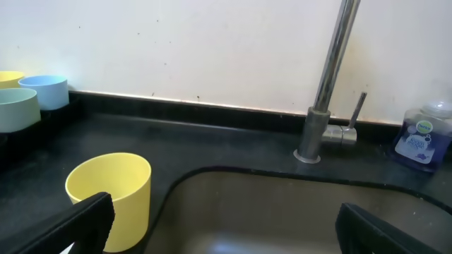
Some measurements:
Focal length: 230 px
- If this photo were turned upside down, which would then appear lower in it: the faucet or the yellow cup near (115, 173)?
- the faucet
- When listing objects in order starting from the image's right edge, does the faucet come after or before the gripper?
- before
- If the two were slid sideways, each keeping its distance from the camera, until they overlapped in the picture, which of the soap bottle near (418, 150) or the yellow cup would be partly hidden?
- the soap bottle
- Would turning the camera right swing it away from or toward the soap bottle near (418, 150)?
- toward
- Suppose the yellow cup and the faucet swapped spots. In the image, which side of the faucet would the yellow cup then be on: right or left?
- right
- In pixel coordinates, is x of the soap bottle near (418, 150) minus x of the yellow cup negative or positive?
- positive
